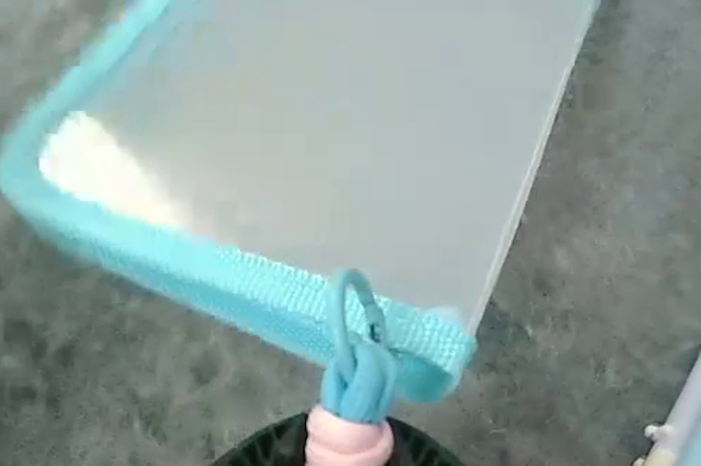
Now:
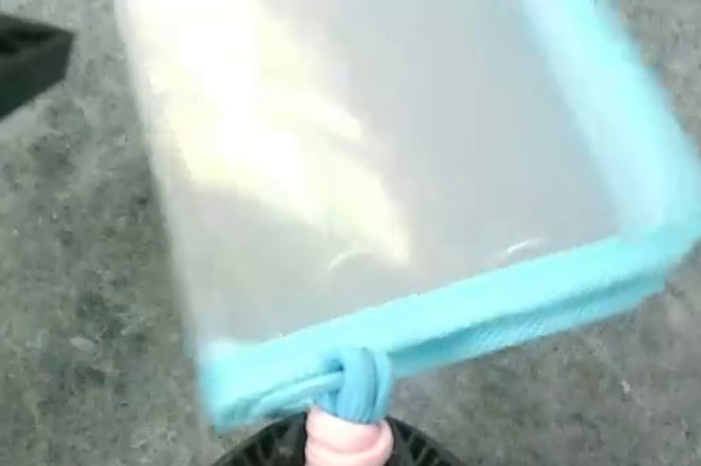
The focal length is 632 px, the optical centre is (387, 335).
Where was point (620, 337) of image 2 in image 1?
[516, 286]
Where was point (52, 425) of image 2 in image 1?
out of view
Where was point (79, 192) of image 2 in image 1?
out of view
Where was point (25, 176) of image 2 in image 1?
out of view
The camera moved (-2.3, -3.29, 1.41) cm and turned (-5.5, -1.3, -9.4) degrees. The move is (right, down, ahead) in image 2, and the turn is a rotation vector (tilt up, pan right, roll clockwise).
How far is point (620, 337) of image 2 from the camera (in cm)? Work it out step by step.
Same point in image 1: (516, 286)
Lens distortion: small
Corrected for the turn = (516, 286) rotated by (5.5, 1.3, 9.4) degrees = (544, 248)
Parallax in y = 248 − 337 = -89 px
Pixels from centre = 248 − 335 = -87 px
Depth = (focal length × move down − pixels from centre × move ahead) / parallax = (632 × (-3.29) − (-87) × 1.41) / (-89) = (-2079.28 − (-122.67)) / (-89) = -1956.61 / (-89) = 22.0 cm
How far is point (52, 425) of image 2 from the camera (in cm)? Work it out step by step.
Same point in image 1: out of view, so can't triangulate
Estimated depth ≈ 20.0 cm
